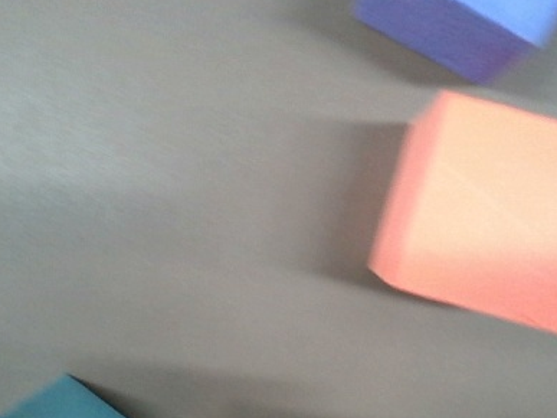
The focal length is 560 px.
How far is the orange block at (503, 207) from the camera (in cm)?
16.9
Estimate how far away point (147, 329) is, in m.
0.247
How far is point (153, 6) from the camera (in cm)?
22.8
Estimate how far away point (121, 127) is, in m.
0.236
